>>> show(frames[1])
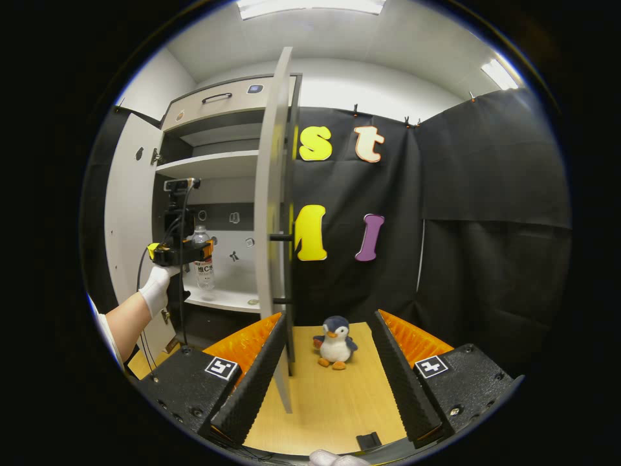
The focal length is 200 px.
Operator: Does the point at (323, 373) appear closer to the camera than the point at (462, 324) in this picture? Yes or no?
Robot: Yes
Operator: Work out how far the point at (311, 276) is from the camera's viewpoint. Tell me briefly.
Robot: Roughly 109 cm from the viewpoint.
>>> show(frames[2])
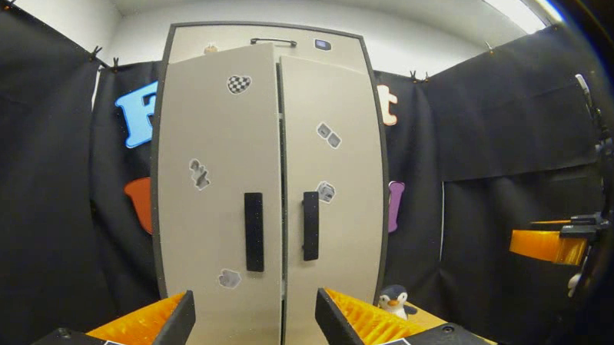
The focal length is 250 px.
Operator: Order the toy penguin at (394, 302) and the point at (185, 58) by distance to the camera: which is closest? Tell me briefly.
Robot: I'd say the point at (185, 58).
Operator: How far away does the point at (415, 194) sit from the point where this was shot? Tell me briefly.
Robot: The depth is 118 cm.
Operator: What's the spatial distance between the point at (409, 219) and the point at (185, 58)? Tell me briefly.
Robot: About 118 cm apart.
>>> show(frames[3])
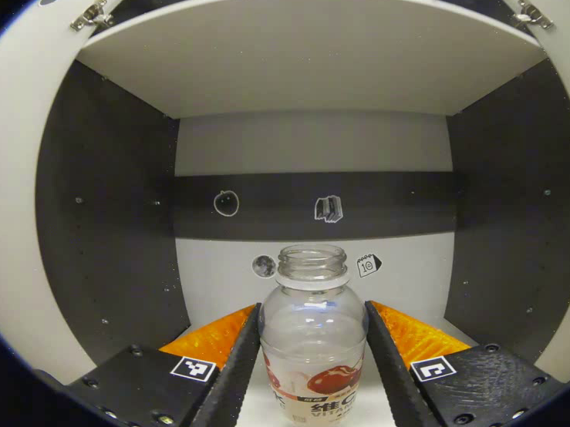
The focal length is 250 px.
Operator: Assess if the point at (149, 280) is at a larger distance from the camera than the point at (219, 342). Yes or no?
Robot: Yes
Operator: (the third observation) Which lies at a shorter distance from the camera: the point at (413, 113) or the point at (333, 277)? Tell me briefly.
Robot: The point at (333, 277), by the look of it.
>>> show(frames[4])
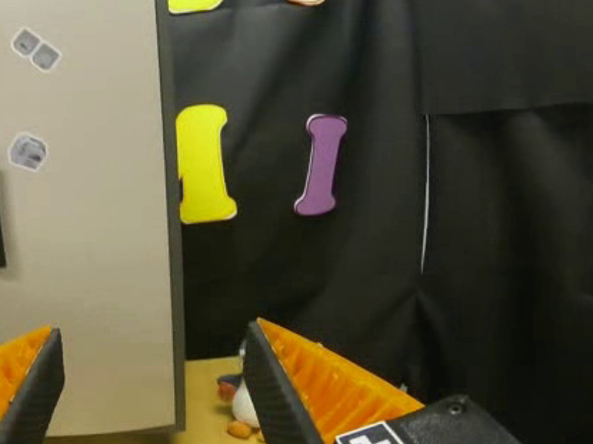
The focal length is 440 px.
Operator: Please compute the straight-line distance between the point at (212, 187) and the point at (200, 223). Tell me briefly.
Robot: Roughly 11 cm in a straight line.
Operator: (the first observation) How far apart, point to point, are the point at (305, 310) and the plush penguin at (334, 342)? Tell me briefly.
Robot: Around 52 cm.
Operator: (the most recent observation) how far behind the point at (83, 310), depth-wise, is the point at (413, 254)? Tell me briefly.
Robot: Looks like 88 cm.
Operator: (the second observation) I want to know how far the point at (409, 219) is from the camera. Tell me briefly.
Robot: Somewhere near 116 cm.
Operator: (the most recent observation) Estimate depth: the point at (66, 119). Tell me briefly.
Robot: Close to 43 cm.
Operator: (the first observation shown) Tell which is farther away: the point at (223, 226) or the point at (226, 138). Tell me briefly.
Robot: It would be the point at (223, 226).
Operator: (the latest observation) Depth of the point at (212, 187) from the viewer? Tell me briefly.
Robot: 111 cm from the camera.
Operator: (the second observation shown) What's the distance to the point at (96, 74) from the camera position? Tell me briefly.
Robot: It's about 77 cm away.
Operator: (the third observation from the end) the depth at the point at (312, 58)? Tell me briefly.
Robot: Approximately 54 cm.
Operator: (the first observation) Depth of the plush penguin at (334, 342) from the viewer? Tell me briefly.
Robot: That's 62 cm.
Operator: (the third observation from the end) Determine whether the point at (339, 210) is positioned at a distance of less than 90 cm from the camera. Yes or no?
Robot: Yes
